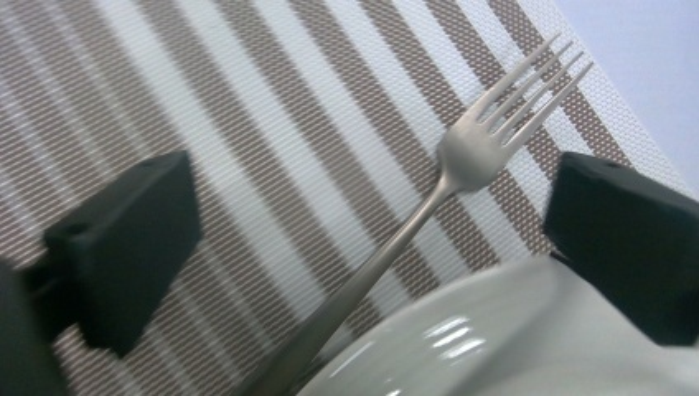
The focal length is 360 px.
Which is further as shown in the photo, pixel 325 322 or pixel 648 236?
pixel 325 322

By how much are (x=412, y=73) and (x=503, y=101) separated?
0.035 m

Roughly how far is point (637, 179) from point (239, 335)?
108 millimetres

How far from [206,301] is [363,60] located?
95 mm

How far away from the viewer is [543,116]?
0.133 metres

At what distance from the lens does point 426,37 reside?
0.429 feet

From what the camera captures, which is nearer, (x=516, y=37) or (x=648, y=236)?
(x=648, y=236)

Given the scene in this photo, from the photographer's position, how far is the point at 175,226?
0.250ft

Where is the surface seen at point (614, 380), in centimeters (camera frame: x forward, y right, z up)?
(10.4, 7.8, -5.3)

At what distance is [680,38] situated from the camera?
14.8 cm

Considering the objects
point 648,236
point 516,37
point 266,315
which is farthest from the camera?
point 516,37

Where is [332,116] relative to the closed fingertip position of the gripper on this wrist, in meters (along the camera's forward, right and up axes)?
(0.014, -0.011, 0.023)

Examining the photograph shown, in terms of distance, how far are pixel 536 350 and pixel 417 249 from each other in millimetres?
43

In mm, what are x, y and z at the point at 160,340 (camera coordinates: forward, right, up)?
(104, -55, -42)

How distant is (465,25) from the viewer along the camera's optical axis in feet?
0.439

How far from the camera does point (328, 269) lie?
11.4cm

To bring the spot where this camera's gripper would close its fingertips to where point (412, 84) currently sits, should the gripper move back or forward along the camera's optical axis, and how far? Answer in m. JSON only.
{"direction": "forward", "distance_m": 0.020}

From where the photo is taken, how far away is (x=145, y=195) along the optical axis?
2.63 inches

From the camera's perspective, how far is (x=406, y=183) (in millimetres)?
122

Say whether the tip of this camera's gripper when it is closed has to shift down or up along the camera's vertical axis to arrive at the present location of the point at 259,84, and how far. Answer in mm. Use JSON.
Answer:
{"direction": "up", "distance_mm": 33}

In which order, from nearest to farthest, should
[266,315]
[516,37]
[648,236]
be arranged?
[648,236] < [266,315] < [516,37]

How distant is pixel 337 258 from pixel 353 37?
7.7cm

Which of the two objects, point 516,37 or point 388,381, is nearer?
point 388,381

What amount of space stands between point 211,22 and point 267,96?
0.104 feet

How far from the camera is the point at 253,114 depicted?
117mm

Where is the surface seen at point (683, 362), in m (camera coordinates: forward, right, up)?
(0.102, 0.095, -0.047)

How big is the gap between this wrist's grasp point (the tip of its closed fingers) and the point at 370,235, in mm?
20
